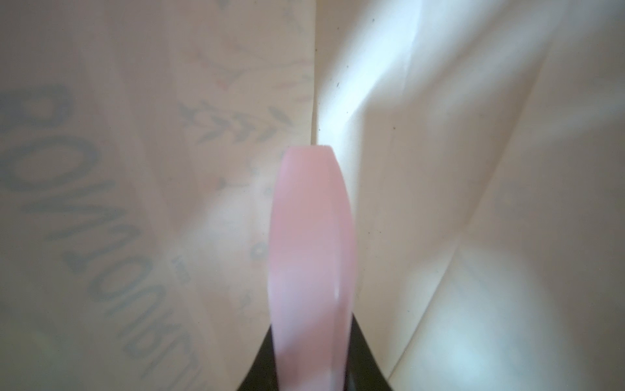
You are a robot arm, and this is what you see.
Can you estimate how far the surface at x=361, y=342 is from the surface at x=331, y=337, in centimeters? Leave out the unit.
1.4
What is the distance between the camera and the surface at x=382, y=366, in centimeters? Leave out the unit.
22.7
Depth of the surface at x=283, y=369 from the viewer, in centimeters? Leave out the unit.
6.6
